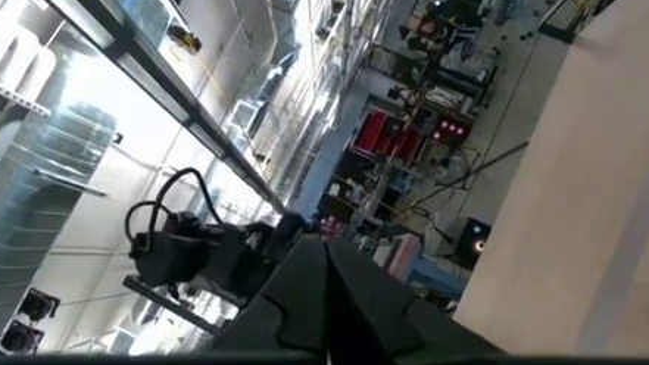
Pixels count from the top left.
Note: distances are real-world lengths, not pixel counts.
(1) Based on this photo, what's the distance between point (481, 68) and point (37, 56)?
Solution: ~4166 millimetres
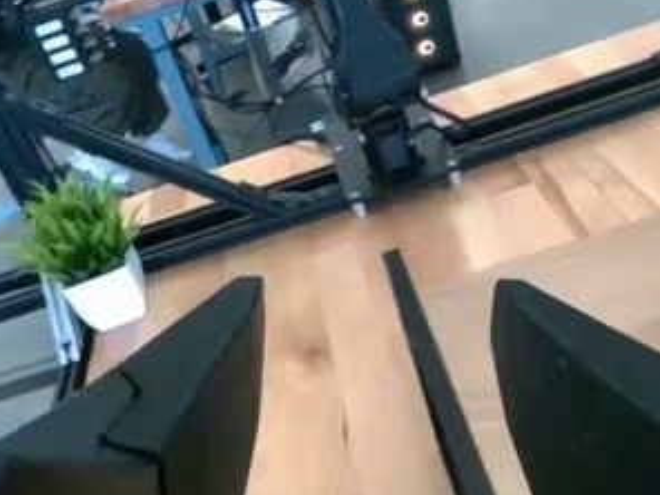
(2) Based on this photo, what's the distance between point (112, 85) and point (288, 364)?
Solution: ~1698 millimetres
